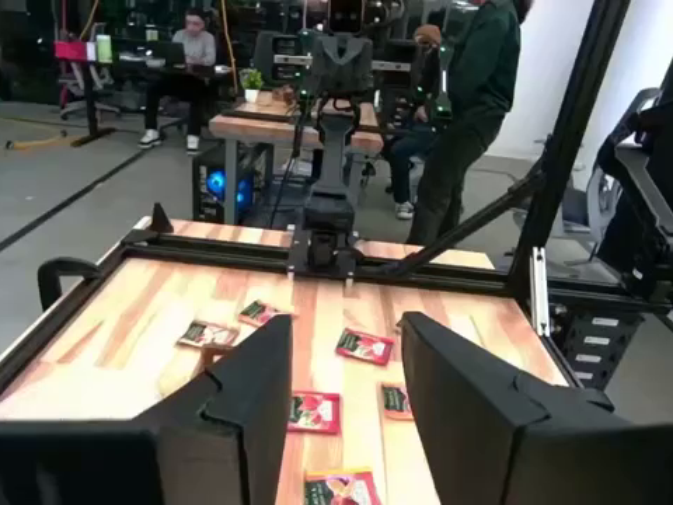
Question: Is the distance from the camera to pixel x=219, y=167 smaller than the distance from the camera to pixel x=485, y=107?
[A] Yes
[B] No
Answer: B

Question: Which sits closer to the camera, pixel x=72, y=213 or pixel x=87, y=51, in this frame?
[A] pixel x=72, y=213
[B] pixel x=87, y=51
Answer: A

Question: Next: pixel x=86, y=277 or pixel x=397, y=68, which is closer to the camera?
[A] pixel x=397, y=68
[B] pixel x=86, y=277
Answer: A

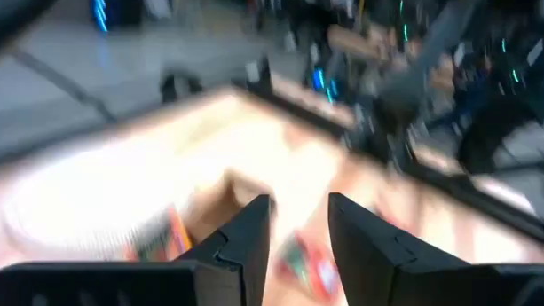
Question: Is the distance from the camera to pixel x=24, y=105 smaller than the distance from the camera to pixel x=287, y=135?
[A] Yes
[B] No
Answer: B

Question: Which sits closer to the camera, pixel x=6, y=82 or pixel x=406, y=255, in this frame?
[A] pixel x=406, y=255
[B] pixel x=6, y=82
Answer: A

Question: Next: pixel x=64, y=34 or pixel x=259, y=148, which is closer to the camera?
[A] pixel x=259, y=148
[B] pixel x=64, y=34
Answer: A

